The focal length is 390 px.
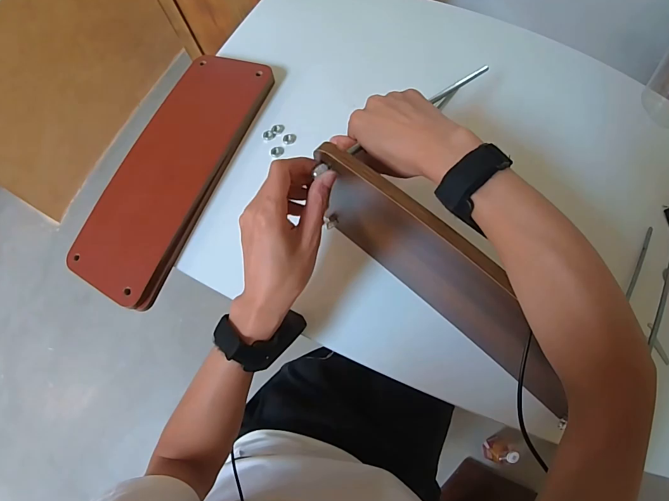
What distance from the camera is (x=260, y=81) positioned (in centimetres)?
52.1

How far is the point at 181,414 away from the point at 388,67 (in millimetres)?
535

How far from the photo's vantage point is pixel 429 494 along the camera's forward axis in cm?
51.9

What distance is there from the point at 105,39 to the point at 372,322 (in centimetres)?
165.8

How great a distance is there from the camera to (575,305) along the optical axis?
215 mm

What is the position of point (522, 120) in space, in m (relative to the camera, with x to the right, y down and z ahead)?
(0.284, -0.180, 0.503)

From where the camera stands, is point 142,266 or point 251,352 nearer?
point 251,352

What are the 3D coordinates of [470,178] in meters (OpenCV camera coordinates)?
(0.102, -0.051, 0.275)

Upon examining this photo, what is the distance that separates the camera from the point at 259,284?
13.17 inches

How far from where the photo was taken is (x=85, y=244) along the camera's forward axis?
45.1 cm

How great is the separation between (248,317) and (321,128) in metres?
0.292

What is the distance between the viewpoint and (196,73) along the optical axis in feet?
1.746

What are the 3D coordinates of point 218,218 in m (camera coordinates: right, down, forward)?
(-0.144, -0.040, 0.473)

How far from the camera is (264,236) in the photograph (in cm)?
31.7

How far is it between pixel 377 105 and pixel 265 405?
0.471 metres

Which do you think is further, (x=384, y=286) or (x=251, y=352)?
(x=384, y=286)

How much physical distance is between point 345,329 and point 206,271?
7.27 inches

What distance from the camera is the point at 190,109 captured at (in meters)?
0.506

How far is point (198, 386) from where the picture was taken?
352mm

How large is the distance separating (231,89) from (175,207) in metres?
0.194
